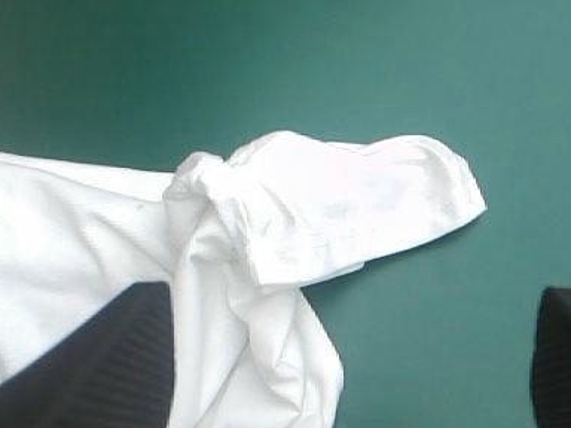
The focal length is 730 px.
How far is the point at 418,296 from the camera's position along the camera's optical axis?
41.0 centimetres

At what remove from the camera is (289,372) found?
1.292 ft

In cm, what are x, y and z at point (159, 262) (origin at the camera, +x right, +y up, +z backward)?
(-6.9, -2.6, -42.0)

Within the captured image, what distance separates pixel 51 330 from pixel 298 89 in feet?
0.634

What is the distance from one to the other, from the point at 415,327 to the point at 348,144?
0.359 ft

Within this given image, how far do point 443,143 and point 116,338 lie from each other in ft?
1.170

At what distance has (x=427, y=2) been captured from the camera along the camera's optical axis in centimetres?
45.9

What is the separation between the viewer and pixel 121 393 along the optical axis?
10.2cm

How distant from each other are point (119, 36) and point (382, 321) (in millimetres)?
239

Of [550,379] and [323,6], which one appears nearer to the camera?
[550,379]

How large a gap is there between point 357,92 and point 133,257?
0.163 metres

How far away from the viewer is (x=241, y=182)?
362 millimetres

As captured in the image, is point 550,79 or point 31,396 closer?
point 31,396

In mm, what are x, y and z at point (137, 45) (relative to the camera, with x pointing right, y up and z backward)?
(-92, 106, -462)

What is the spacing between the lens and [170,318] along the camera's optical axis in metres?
0.123

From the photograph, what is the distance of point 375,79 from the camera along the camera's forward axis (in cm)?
44.7

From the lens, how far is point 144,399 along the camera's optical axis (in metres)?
0.112

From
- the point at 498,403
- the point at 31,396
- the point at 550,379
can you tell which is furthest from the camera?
the point at 498,403

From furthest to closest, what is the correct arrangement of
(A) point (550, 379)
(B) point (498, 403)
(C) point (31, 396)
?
(B) point (498, 403) → (A) point (550, 379) → (C) point (31, 396)

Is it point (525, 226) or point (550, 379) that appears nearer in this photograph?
point (550, 379)

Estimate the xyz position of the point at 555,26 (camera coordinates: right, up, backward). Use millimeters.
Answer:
(172, 120, -449)

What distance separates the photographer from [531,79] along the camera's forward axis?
1.447ft

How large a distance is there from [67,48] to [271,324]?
21.8 centimetres
